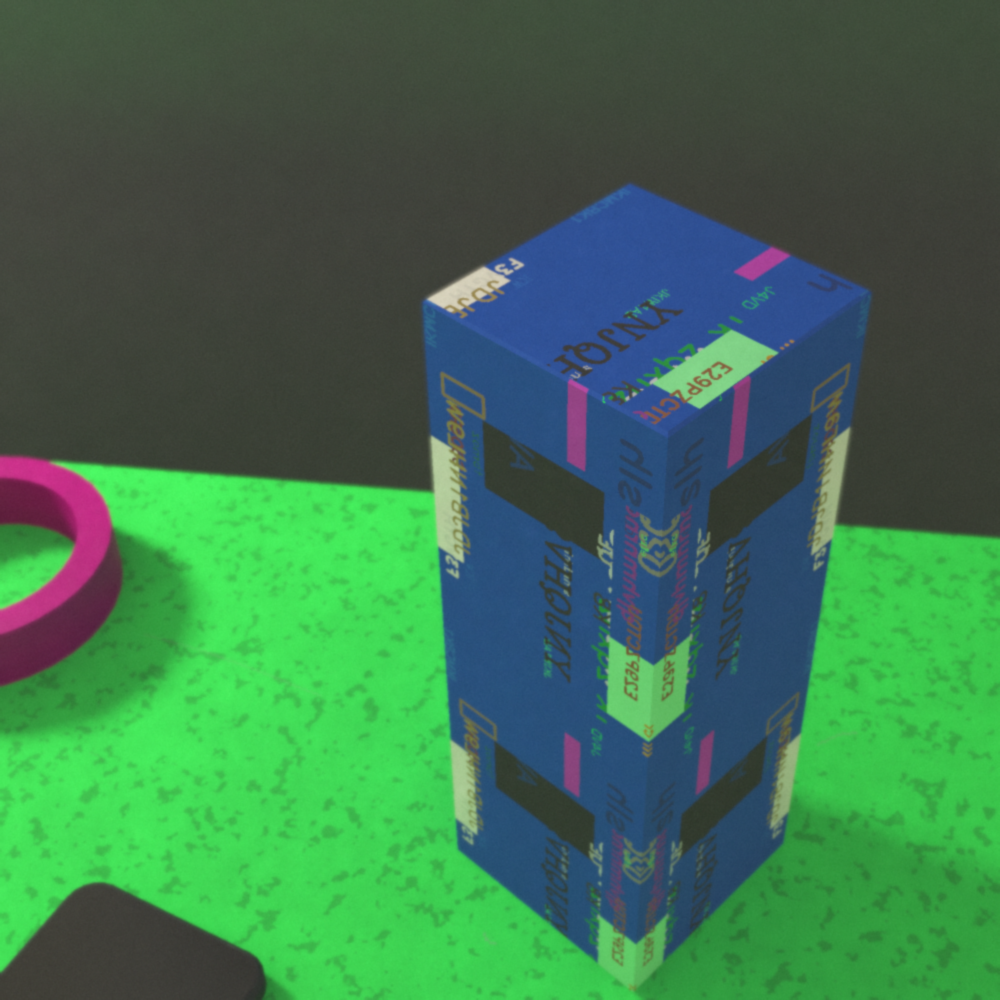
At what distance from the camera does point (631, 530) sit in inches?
13.36

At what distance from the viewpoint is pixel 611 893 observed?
42.9 cm

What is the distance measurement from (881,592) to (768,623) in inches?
7.38

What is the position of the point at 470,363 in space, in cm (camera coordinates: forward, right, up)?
(35.2, -0.7, 3.1)

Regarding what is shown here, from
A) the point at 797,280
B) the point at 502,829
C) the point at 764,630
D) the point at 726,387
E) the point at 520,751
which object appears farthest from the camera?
the point at 502,829

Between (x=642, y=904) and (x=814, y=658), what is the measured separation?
0.153 m

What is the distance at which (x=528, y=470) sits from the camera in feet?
1.169

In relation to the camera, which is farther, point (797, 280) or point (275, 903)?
point (275, 903)

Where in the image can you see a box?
[634, 558]

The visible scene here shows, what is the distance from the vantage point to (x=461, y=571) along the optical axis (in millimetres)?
401

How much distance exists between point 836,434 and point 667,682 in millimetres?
72

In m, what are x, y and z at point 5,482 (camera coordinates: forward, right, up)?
(0.595, -0.188, 0.007)

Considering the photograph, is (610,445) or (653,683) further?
(653,683)

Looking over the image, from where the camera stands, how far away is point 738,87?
71.8 cm

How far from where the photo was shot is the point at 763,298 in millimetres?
350

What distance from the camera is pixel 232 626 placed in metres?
0.565

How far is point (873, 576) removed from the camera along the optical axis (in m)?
0.577

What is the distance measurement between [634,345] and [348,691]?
23.9 cm
